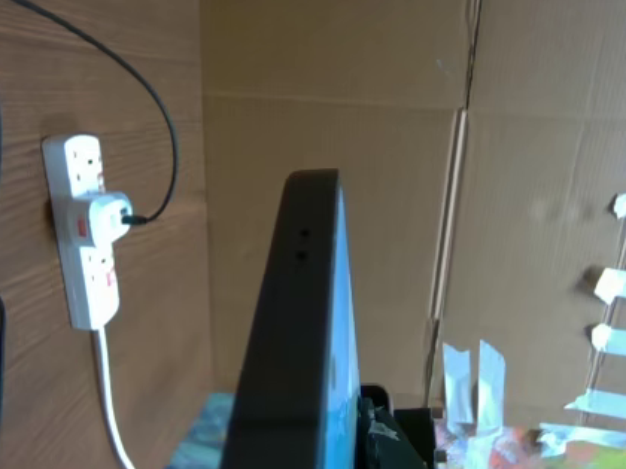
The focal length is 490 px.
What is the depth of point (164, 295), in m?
0.749
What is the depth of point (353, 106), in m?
0.824
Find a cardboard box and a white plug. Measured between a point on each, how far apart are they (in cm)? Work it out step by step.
Cardboard box: at (501, 104), depth ≈ 79.8 cm
White plug: at (90, 210), depth ≈ 45.9 cm
Gap across the image ≈ 54.7 cm
Depth gap = 79.8 - 45.9 = 33.9 cm
Total distance = √(gap across the image² + depth gap²) = √(54.7² + 33.9²) = 64.4 cm
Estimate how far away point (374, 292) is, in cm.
92.3
